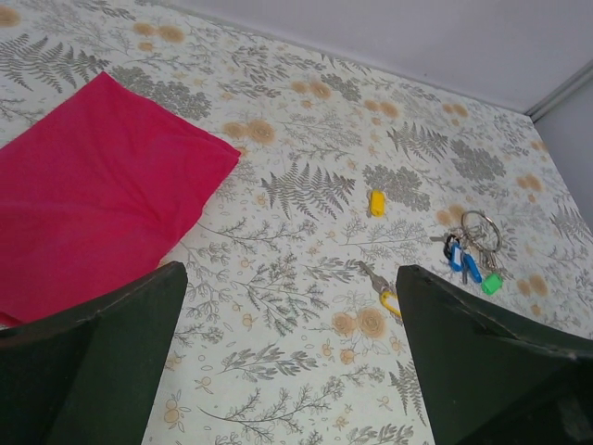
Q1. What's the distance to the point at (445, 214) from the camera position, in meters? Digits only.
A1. 0.608

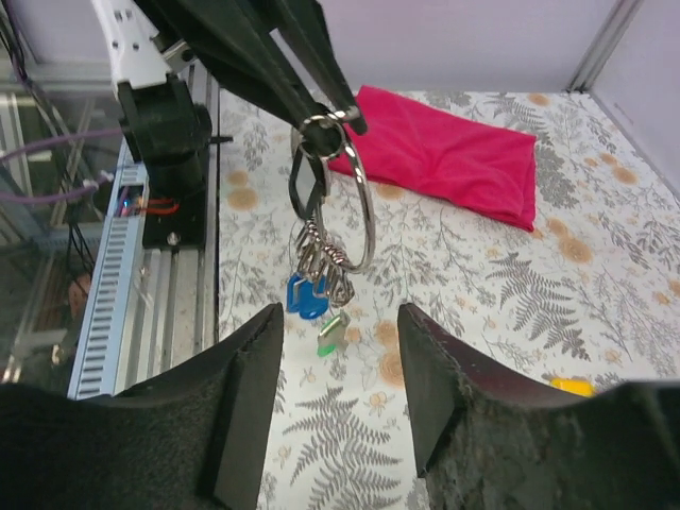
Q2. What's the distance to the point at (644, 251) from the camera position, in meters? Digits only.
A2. 0.574

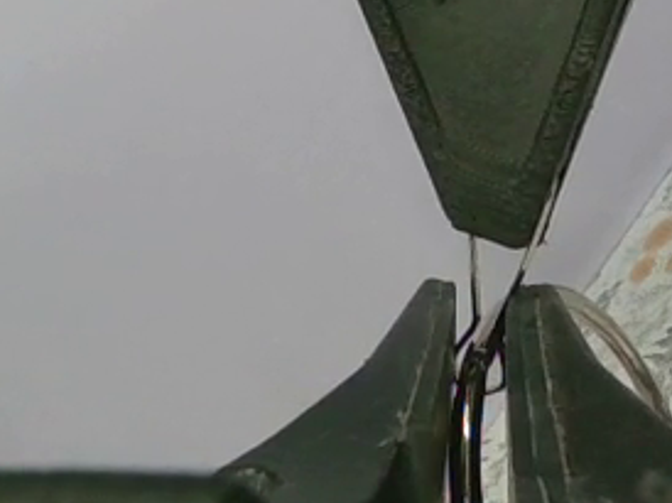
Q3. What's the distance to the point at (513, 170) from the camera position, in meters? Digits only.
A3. 0.125

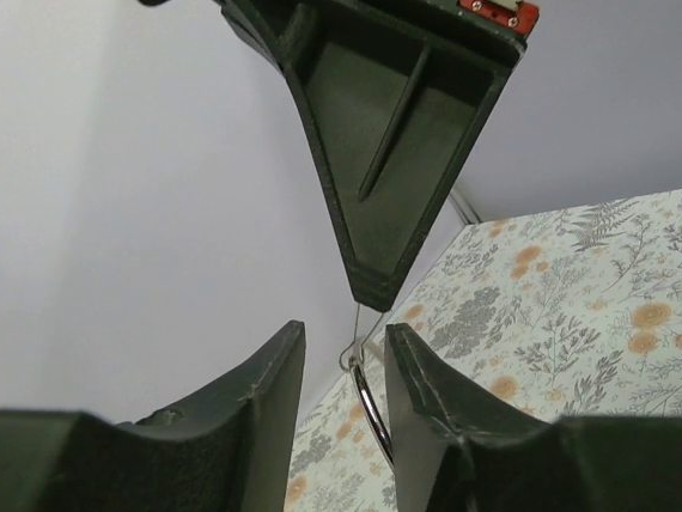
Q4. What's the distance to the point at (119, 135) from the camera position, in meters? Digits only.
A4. 0.697

